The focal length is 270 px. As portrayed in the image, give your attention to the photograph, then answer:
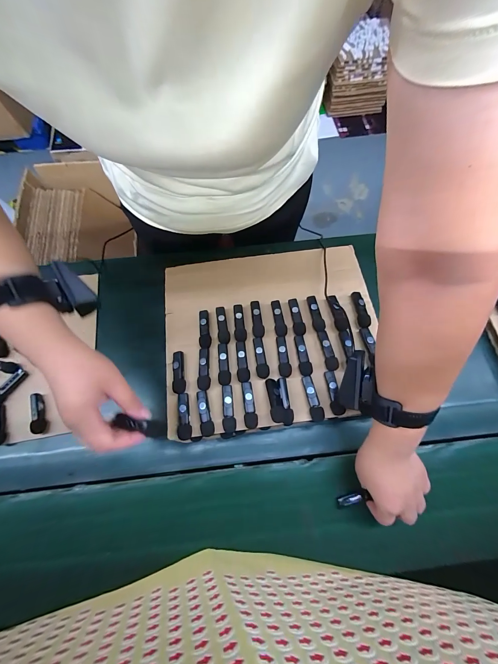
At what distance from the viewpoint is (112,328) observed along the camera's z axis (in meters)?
0.484

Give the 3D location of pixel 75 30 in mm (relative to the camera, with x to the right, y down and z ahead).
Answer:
(-105, -183, 166)

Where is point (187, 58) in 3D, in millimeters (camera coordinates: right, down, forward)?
(-41, -182, 181)

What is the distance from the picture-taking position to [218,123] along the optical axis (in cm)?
21.8

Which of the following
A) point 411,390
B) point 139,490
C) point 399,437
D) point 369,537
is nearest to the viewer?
point 411,390

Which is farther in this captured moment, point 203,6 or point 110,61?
point 110,61

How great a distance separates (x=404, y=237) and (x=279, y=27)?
15.2cm

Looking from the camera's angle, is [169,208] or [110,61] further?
[169,208]

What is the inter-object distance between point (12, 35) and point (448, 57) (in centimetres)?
24.2

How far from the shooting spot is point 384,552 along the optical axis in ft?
1.191

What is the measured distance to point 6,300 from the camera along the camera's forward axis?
26.9cm

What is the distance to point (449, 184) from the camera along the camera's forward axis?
0.168 metres

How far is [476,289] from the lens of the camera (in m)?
0.197

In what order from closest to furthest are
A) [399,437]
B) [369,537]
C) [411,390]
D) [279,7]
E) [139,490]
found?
[279,7], [411,390], [399,437], [369,537], [139,490]

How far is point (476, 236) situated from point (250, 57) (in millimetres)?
185

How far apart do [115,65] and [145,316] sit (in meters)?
0.399

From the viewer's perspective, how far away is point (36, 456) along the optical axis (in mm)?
428

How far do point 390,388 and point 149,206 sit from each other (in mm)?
420

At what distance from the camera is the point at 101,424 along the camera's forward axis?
10.77 inches

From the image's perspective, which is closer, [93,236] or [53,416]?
[53,416]

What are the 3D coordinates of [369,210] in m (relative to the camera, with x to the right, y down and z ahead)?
(0.672, -0.677, 1.518)

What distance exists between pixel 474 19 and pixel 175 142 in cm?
20.2

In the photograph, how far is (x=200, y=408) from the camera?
391 mm
